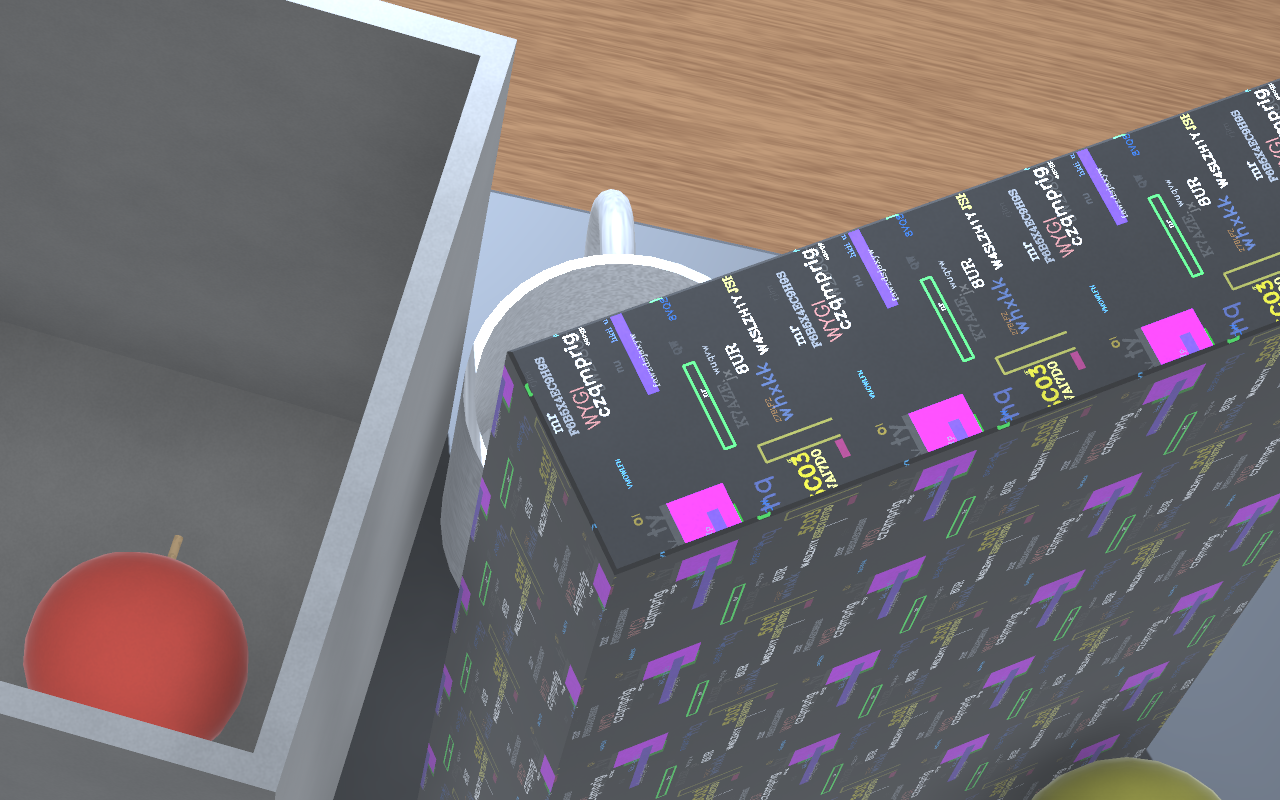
Which is farther away in this picture, pixel (x=1215, y=90) or pixel (x=165, y=784)?
=> pixel (x=1215, y=90)
I need the actual distance from pixel (x=165, y=784) to pixel (x=191, y=700), not the on-screen one. Report lengths in meters. Leave out the unit.
=> 0.173
Pixel (x=168, y=724) is how far from the camera? Report lengths in meters. Leave out the unit.
=> 0.977
Estimate, in the real 3D scene, the distance from pixel (x=5, y=279) to pixel (x=96, y=542). Report lengths in meters. Leave out the unit.
=> 0.080
Nearer to camera: pixel (x=1213, y=32), or pixel (x=191, y=700)?
=> pixel (x=191, y=700)
Tell me how far into the scene pixel (x=96, y=542) sits, measured from the camera. Report lengths in meters. Leave out the unit.
=> 1.046
Tell me if pixel (x=5, y=279) is beyond 0.6 metres from the camera. Return a boolean.
=> true
